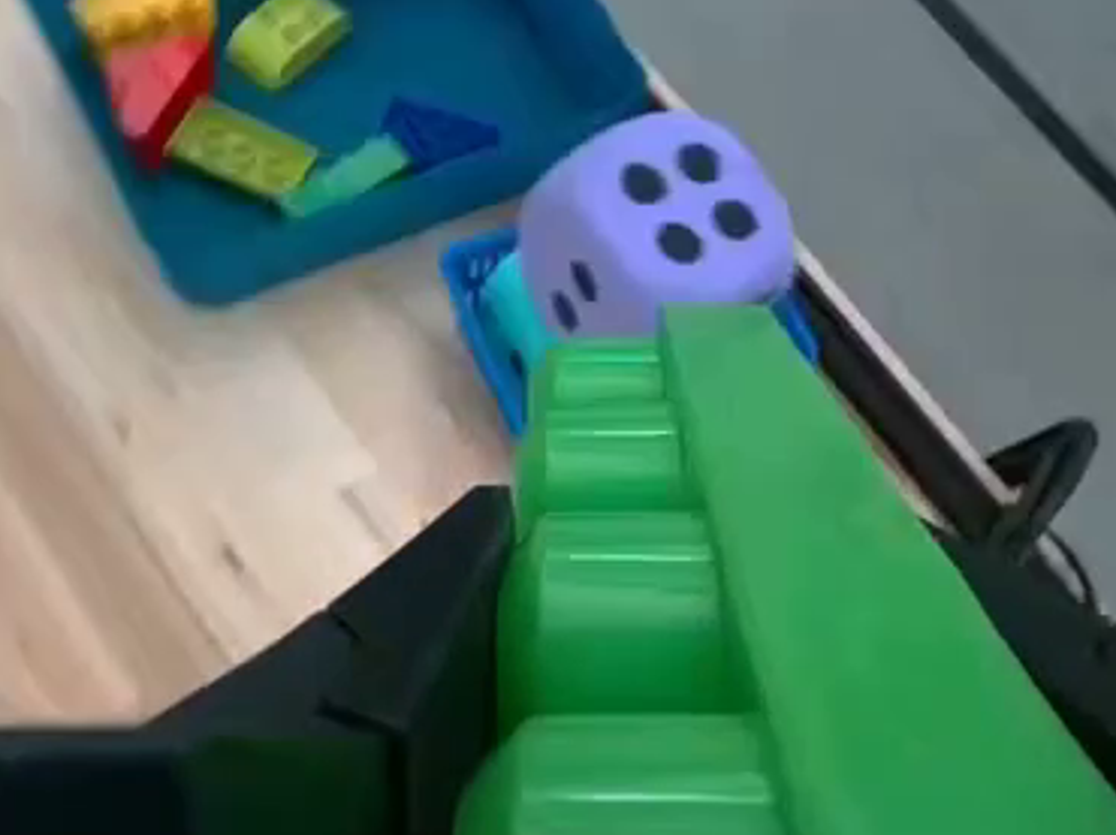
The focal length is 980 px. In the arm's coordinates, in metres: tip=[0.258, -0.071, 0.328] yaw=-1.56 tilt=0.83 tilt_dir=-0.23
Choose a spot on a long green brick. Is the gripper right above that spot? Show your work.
Long green brick: pixel (701, 586)
Where the gripper would land: (690, 532)
Gap right in the image: about -0.007 m
Gap up in the image: about -0.011 m
Image right, in the arm's axes = (cos(yaw), sin(yaw)) = (cos(-1.56), sin(-1.56)) = (0.011, -1.000)
Image up, in the arm's axes = (-sin(yaw), cos(yaw)) = (1.000, 0.011)
Move = gap right * image right + gap up * image up = -0.007 * (0.011, -1.000) + (-0.011) * (1.000, 0.011) = (-0.011, 0.007) m
Goal = tip + move = (0.258, -0.071) + (-0.011, 0.007) = (0.247, -0.064) m
Length of the move = sqrt((-0.011)^2 + 0.007^2) = 0.013 m
Lined up (within 0.02 m)? 0.013 < 0.02, so yes
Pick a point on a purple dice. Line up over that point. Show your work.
Purple dice: pixel (662, 218)
Where the gripper would land: (690, 532)
Gap right in the image: about 0.059 m (as if seen from straight overhead; perspective puts the point's pixel left of the landing spot)
Gap up in the image: about 0.165 m
Image right, in the arm's axes = (cos(yaw), sin(yaw)) = (cos(-1.56), sin(-1.56)) = (0.011, -1.000)
Image up, in the arm's axes = (-sin(yaw), cos(yaw)) = (1.000, 0.011)
Move = gap right * image right + gap up * image up = 0.059 * (0.011, -1.000) + 0.165 * (1.000, 0.011) = (0.166, -0.057) m
Goal = tip + move = (0.258, -0.071) + (0.166, -0.057) = (0.424, -0.128) m
Length of the move = sqrt(0.166^2 + (-0.057)^2) = 0.176 m
Lined up to begin with (within 0.02 m)? 0.176 >= 0.02, so no
